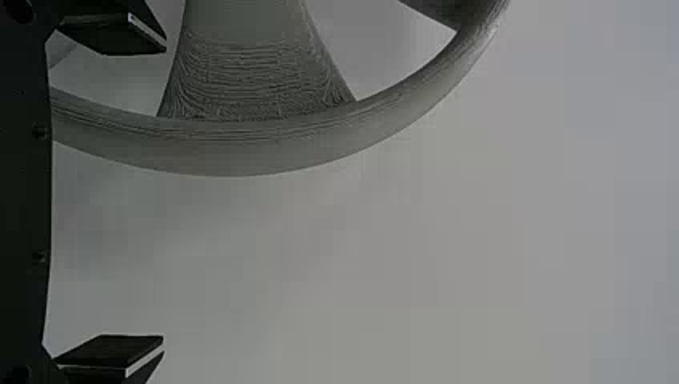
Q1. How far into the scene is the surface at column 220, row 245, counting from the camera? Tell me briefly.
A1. It's roughly 8.6 inches from the lens.

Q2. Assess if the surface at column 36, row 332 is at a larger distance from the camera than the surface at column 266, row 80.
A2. No

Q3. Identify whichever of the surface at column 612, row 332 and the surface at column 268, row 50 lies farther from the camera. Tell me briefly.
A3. The surface at column 612, row 332 lies farther out.

